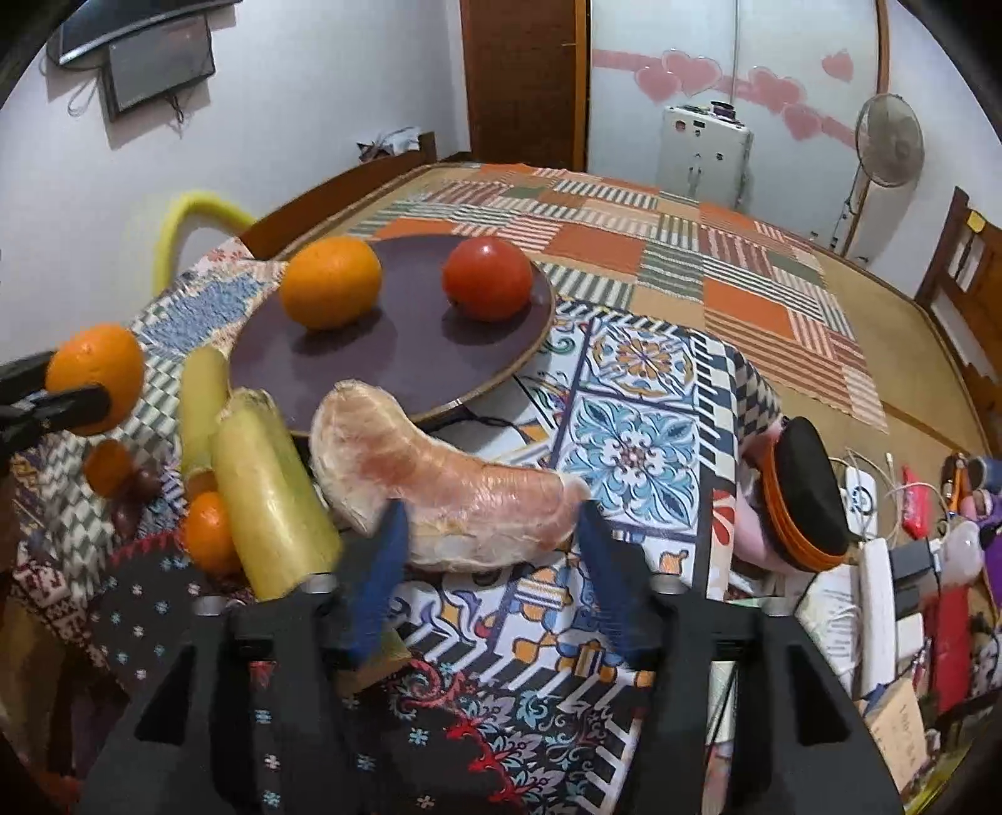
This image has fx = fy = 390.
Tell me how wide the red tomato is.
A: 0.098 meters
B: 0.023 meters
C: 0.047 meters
C
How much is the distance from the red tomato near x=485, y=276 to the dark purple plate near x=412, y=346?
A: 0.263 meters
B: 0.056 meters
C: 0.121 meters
B
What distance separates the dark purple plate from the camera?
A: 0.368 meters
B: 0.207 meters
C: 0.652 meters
B
